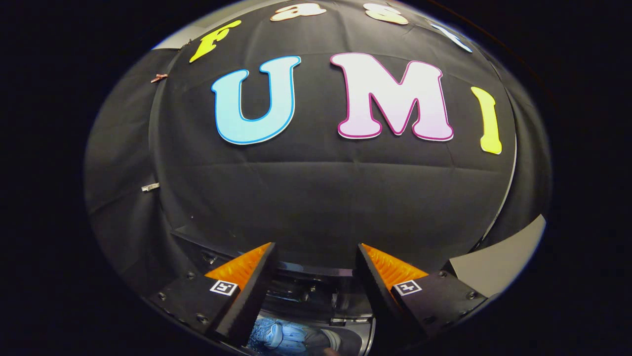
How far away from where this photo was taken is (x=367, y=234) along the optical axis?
495mm

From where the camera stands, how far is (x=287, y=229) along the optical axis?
532 millimetres

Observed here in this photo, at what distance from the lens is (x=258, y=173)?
0.47 meters

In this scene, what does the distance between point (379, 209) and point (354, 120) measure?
0.30m

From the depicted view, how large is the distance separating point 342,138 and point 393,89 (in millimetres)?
227

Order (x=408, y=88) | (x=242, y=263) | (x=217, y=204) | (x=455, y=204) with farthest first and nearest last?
(x=217, y=204) > (x=455, y=204) > (x=408, y=88) > (x=242, y=263)

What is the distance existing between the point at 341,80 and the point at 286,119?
7.86 inches

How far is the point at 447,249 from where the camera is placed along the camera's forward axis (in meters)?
0.47

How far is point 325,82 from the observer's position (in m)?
0.36

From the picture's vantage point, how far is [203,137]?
1.494ft

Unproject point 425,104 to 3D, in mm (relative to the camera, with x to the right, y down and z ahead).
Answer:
(302, -265, 334)

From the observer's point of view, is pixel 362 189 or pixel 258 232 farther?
pixel 258 232

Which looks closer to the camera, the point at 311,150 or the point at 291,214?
the point at 311,150

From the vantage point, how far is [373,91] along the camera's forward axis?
0.35 metres

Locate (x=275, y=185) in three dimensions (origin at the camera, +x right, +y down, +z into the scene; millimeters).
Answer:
(-137, 3, 481)

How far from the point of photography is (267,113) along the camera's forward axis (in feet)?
1.33

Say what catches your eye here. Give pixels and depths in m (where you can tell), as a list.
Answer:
- smooth pale grey panel (498, 262)
- washing machine (316, 291)
- black cloth wall (316, 198): 0.476 m

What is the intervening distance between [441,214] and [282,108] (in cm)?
63.6
